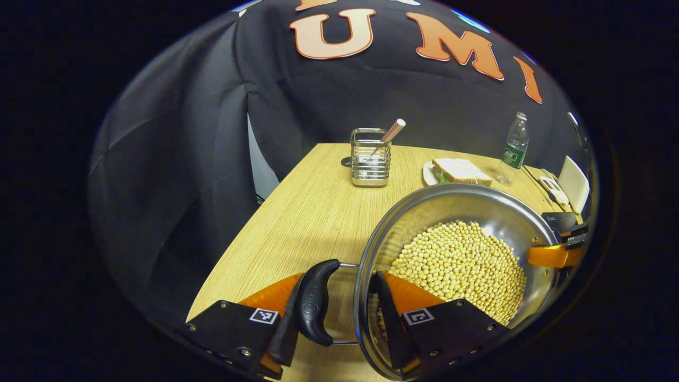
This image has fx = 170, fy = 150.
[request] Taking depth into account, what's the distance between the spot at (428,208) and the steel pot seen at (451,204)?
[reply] 36 millimeters
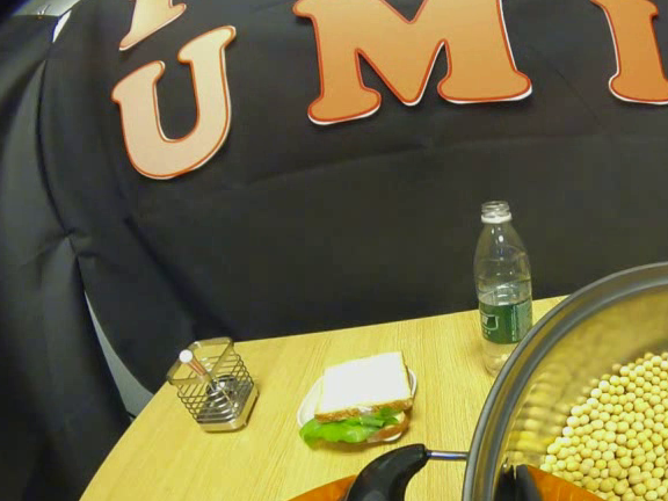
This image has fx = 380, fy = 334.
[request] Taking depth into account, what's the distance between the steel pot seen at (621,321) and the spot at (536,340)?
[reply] 58 millimeters
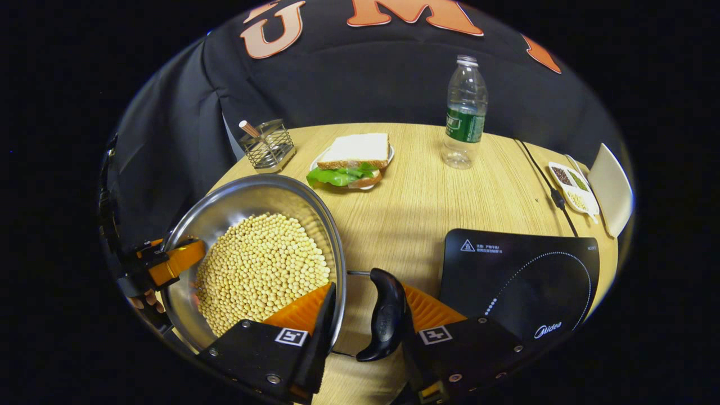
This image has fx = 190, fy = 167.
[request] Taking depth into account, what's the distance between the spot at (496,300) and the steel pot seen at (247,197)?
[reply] 323 millimeters
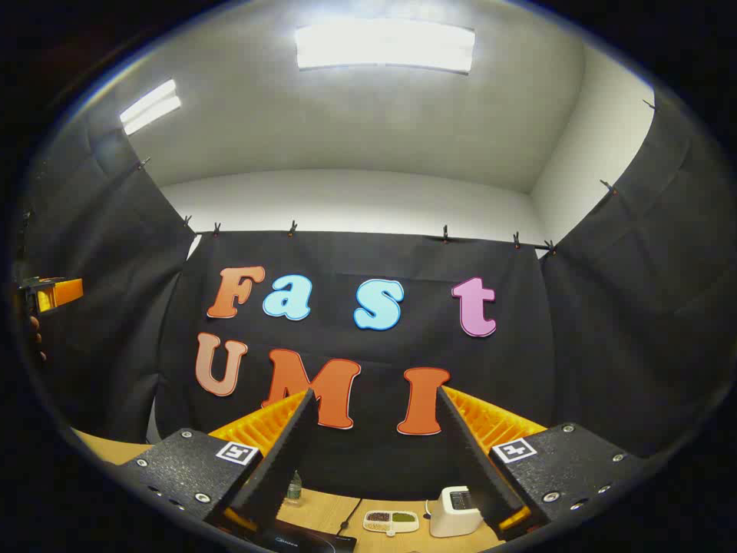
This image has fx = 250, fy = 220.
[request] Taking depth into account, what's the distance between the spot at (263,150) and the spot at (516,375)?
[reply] 3015 millimeters
